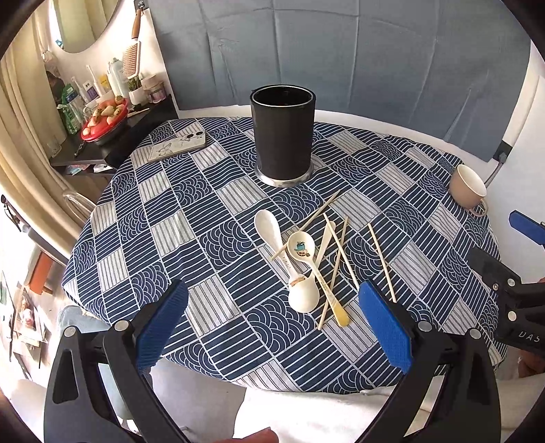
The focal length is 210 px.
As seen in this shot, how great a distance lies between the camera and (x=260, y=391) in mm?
213

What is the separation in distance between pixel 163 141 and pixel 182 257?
1.296 feet

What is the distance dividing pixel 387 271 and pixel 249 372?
0.812 feet

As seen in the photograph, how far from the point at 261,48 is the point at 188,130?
313mm

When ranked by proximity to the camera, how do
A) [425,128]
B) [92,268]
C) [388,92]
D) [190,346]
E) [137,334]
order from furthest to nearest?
[425,128]
[388,92]
[92,268]
[190,346]
[137,334]

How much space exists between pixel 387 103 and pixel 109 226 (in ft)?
2.52

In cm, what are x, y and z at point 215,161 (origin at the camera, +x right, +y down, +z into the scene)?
(-12.6, -13.3, 44.6)

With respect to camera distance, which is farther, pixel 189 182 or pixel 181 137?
pixel 181 137

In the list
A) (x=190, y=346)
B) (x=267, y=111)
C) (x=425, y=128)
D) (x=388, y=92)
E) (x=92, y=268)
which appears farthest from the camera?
(x=425, y=128)

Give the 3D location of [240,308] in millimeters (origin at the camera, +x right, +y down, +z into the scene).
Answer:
(-45, 121, 275)

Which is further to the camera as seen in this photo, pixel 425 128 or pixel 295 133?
pixel 425 128

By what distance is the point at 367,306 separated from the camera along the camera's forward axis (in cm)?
10.0

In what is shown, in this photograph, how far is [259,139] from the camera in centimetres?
33.6

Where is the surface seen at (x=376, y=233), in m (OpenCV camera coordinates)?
(0.177, 0.020, 0.329)

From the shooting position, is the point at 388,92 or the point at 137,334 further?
the point at 388,92

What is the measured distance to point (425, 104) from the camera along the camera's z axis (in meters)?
0.42

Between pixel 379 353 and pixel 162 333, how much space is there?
0.28m

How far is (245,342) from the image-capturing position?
0.813 ft

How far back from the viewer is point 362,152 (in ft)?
1.47

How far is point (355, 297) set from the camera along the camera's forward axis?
0.27m

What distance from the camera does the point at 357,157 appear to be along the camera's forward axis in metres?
0.44

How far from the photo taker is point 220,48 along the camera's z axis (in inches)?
17.17

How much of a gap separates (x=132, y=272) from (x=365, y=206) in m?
0.44
